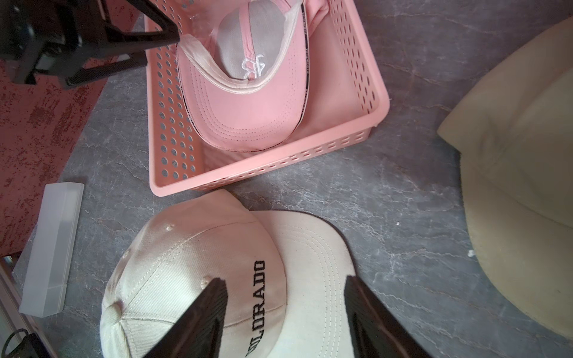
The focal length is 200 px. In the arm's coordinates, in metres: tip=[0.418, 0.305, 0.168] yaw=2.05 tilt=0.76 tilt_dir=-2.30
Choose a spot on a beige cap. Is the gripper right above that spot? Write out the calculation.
Beige cap: pixel (508, 127)
Going straight down, the gripper lands at: (324, 253)
Error right in the image ≈ 0.155 m
Error up in the image ≈ 0.100 m
Image right, in the arm's axes = (cos(yaw), sin(yaw)) = (cos(2.05), sin(2.05)) = (-0.461, 0.887)
Image up, in the arm's axes = (-sin(yaw), cos(yaw)) = (-0.887, -0.461)
Move = error right × image right + error up × image up = 0.155 × (-0.461, 0.887) + 0.100 × (-0.887, -0.461) = (-0.160, 0.091) m
Goal = tip + move = (0.418, 0.305) + (-0.160, 0.091) = (0.258, 0.396) m
Length of the move = √((-0.160)² + 0.091²) = 0.184 m
Lined up (within 0.02 m)? 0.184 ≥ 0.02, so no
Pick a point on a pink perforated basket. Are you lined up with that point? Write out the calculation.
Pink perforated basket: pixel (349, 102)
Going straight down, the gripper lands at: (324, 253)
Error right in the image ≈ 0.038 m
Error up in the image ≈ 0.168 m
Image right, in the arm's axes = (cos(yaw), sin(yaw)) = (cos(2.05), sin(2.05)) = (-0.461, 0.887)
Image up, in the arm's axes = (-sin(yaw), cos(yaw)) = (-0.887, -0.461)
Move = error right × image right + error up × image up = 0.038 × (-0.461, 0.887) + 0.168 × (-0.887, -0.461) = (-0.167, -0.044) m
Goal = tip + move = (0.418, 0.305) + (-0.167, -0.044) = (0.251, 0.261) m
Length of the move = √((-0.167)² + (-0.044)²) = 0.173 m
Lined up (within 0.02 m)? 0.173 ≥ 0.02, so no
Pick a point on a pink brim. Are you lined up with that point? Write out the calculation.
Pink brim: pixel (239, 122)
Going straight down, the gripper lands at: (324, 253)
Error right in the image ≈ -0.106 m
Error up in the image ≈ 0.158 m
Image right, in the arm's axes = (cos(yaw), sin(yaw)) = (cos(2.05), sin(2.05)) = (-0.461, 0.887)
Image up, in the arm's axes = (-sin(yaw), cos(yaw)) = (-0.887, -0.461)
Move = error right × image right + error up × image up = -0.106 × (-0.461, 0.887) + 0.158 × (-0.887, -0.461) = (-0.091, -0.167) m
Goal = tip + move = (0.418, 0.305) + (-0.091, -0.167) = (0.327, 0.138) m
Length of the move = √((-0.091)² + (-0.167)²) = 0.190 m
Lined up (within 0.02 m)? 0.190 ≥ 0.02, so no
